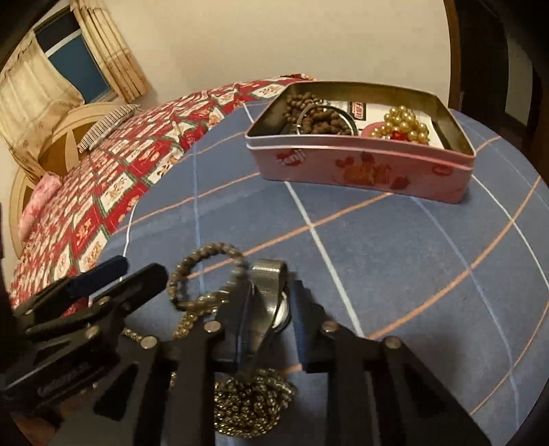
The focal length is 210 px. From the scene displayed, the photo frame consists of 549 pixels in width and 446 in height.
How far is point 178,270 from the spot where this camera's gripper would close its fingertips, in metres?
0.08

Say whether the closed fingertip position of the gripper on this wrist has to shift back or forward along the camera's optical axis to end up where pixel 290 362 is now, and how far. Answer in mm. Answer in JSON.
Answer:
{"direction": "back", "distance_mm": 28}

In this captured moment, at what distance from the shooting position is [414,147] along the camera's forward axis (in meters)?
0.11

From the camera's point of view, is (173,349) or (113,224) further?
(113,224)

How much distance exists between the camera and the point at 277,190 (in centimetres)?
18.3

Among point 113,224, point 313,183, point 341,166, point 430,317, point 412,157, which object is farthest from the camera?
point 113,224

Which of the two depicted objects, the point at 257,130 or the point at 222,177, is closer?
the point at 257,130

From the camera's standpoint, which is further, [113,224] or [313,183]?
[113,224]

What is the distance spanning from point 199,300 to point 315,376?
90 millimetres

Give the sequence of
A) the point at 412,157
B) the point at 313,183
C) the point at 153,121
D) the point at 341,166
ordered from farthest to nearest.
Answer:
the point at 153,121 → the point at 313,183 → the point at 341,166 → the point at 412,157

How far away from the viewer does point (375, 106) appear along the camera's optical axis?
0.688 feet

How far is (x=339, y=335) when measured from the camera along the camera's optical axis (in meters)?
0.07

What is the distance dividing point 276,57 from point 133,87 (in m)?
1.34

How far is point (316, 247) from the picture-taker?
0.14 metres

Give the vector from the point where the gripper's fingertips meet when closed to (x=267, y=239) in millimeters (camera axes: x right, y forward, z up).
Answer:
(-2, 26, 32)

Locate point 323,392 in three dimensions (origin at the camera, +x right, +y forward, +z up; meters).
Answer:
(0.029, 0.086, -0.084)

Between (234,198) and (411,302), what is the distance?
0.17 meters

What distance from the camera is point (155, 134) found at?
0.41 metres

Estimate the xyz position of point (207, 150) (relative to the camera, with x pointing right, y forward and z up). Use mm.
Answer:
(-80, 256, 111)

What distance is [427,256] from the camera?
11.0 centimetres

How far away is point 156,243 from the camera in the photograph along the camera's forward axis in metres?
0.18

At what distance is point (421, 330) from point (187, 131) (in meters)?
0.42

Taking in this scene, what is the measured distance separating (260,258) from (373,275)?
7.8 cm

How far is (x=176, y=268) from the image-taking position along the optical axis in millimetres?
159

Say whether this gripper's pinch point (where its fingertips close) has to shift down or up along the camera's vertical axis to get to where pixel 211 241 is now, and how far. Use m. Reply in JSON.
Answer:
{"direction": "up", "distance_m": 0.030}

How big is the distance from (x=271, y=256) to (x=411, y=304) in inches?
3.87

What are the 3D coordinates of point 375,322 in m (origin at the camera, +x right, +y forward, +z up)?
(0.061, 0.100, -0.050)
